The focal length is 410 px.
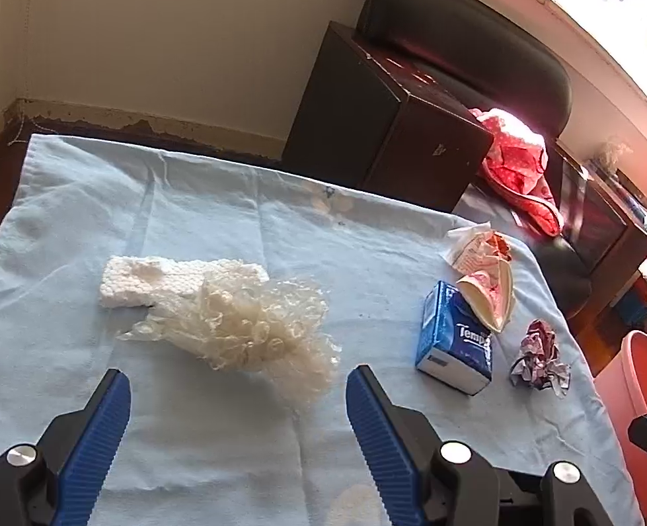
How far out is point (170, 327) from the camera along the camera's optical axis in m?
0.186

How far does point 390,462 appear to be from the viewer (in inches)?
3.25

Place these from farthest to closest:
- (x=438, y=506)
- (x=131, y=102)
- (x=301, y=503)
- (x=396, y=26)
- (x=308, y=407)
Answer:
(x=131, y=102), (x=396, y=26), (x=308, y=407), (x=301, y=503), (x=438, y=506)

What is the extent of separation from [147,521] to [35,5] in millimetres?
1345

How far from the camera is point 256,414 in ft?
0.638

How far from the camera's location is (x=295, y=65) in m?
1.178

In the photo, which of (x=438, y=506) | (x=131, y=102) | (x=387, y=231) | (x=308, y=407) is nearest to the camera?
(x=438, y=506)

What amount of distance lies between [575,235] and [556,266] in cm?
21.0

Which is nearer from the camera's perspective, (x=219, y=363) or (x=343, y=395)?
(x=219, y=363)

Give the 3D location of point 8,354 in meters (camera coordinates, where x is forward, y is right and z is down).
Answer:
(0.149, -0.149, 0.045)

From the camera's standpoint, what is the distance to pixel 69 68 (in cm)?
100.2

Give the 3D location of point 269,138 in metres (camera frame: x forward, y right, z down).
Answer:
(1.348, -0.176, -0.427)

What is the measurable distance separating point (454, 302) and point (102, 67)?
49.36 inches

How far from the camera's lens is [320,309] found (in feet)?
0.676

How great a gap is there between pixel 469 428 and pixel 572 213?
1.032m

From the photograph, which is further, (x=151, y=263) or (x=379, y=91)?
(x=379, y=91)

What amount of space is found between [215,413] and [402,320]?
0.158 meters

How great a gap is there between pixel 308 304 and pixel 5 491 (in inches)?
6.57

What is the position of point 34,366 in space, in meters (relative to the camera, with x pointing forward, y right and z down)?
(0.155, -0.136, 0.051)

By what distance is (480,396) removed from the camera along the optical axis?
0.892 ft

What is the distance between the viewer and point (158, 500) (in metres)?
0.142

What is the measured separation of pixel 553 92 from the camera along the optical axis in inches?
44.47

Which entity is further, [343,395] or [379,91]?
[379,91]
